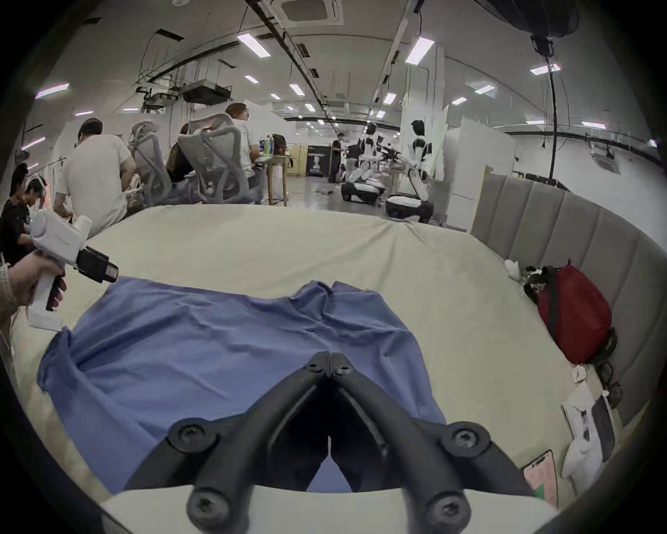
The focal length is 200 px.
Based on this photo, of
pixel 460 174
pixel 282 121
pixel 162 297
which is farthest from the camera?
pixel 282 121

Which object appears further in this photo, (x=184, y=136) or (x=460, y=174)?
(x=460, y=174)

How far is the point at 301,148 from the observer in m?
6.45

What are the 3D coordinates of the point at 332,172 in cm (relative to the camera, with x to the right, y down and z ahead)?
(-1.8, -299.6, 583.9)

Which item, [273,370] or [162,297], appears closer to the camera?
[273,370]

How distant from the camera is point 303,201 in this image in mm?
3537

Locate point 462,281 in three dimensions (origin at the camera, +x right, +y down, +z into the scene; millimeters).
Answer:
(333, 36, 442)

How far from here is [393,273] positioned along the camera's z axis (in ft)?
1.46

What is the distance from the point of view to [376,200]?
3623 millimetres

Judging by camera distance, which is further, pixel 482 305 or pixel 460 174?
pixel 460 174

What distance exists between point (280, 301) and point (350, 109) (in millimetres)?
8420

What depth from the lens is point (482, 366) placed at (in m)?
0.22

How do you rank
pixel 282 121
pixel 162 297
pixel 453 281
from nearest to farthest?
1. pixel 162 297
2. pixel 453 281
3. pixel 282 121

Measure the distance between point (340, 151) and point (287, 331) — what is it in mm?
6477

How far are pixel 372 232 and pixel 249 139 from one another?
131.0 cm

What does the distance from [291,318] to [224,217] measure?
63.9 cm

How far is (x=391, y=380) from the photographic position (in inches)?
7.85

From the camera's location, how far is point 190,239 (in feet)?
1.67

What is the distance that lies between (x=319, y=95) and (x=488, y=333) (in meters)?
8.72

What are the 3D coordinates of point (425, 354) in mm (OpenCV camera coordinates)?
(133, 126, 250)

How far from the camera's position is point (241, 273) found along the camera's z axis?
384 mm

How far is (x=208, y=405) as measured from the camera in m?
0.15

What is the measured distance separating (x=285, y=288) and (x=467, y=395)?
1.118 feet
